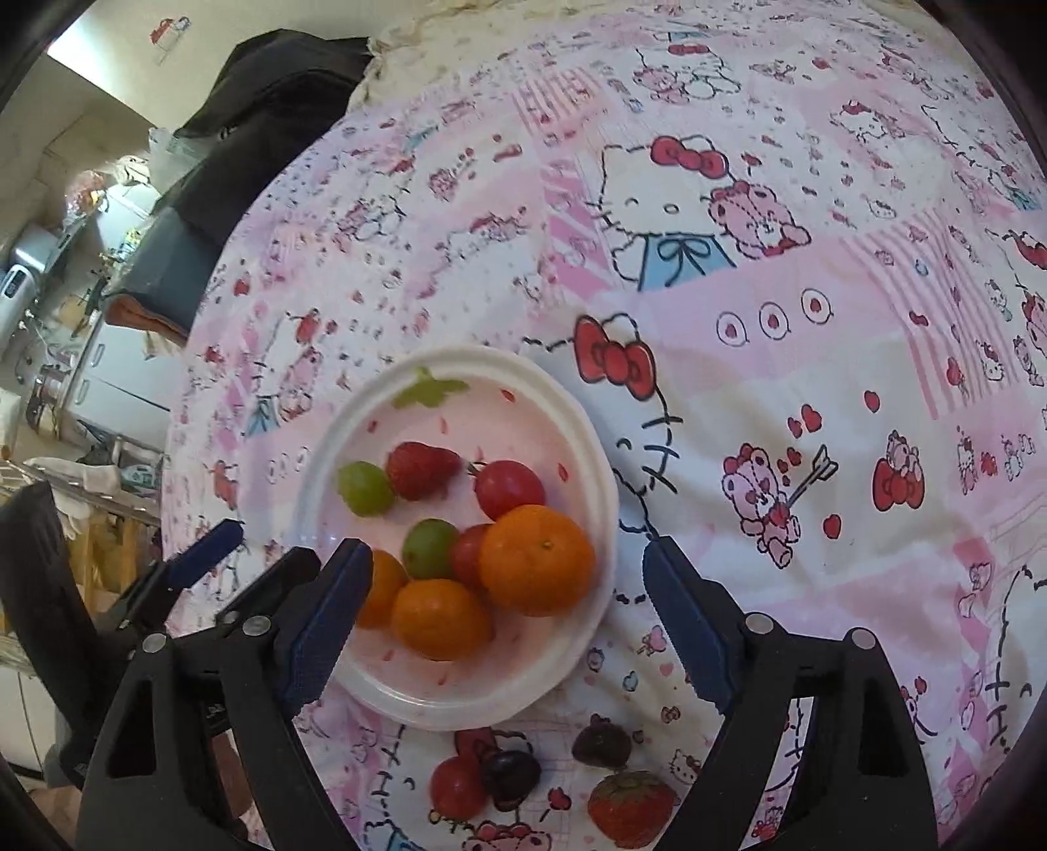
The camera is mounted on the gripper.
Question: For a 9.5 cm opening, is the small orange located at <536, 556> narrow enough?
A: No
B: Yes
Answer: B

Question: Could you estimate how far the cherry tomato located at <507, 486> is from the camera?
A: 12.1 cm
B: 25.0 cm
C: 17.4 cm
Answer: C

